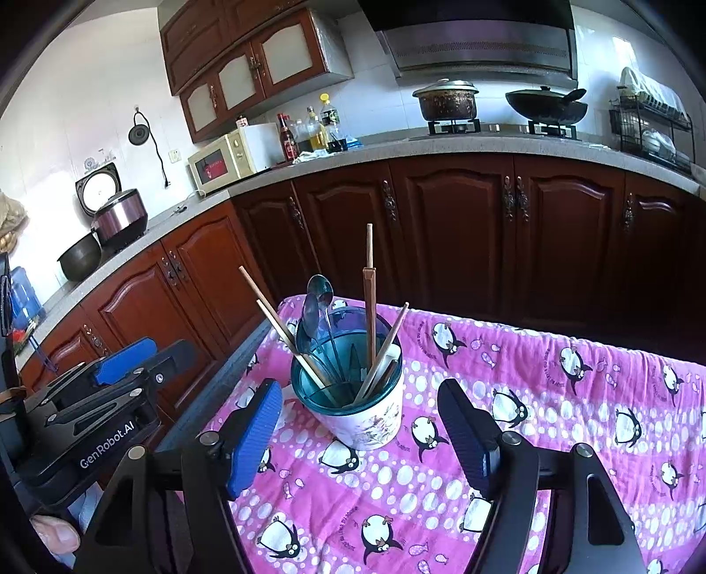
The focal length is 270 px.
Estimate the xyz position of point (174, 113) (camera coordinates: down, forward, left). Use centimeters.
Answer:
(-129.1, 109.0, 116.7)

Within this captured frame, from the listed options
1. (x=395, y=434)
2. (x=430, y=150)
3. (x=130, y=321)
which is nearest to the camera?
(x=395, y=434)

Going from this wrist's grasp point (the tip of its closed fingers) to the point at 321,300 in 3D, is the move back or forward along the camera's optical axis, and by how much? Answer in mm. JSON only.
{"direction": "forward", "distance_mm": 167}

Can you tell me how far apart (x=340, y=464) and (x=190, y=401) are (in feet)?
3.524

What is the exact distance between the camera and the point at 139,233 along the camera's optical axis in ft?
2.747

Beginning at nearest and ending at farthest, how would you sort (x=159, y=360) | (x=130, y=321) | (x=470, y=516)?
(x=159, y=360) < (x=470, y=516) < (x=130, y=321)

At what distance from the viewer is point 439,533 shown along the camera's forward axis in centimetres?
20.4

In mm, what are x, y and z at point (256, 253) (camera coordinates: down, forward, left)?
(-309, 1300, 508)

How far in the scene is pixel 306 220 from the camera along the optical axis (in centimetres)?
105.0

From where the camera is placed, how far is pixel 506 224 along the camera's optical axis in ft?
2.416

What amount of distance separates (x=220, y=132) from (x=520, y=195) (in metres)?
1.700

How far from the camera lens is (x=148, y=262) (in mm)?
817

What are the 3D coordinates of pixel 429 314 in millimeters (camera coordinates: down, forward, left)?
(1, 406, -113)

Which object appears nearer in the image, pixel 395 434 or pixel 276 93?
pixel 395 434

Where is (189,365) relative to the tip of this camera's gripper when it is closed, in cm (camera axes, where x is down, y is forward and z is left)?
(-0.3, 2.1, 10.8)

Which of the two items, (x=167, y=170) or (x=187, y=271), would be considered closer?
(x=187, y=271)

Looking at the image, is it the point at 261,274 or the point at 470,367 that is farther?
the point at 261,274

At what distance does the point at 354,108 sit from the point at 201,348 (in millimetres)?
1416

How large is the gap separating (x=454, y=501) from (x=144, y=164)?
6.228 feet

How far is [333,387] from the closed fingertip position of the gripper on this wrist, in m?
0.196

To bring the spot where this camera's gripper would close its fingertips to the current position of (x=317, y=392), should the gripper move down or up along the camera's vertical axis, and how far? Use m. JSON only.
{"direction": "down", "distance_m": 0.053}

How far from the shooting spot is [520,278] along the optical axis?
2.705 ft

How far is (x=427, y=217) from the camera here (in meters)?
0.846

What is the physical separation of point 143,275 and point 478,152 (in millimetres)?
1229

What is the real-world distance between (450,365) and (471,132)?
0.945m

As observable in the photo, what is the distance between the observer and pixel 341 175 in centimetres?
86.7

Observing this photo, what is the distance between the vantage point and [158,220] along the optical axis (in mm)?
1107
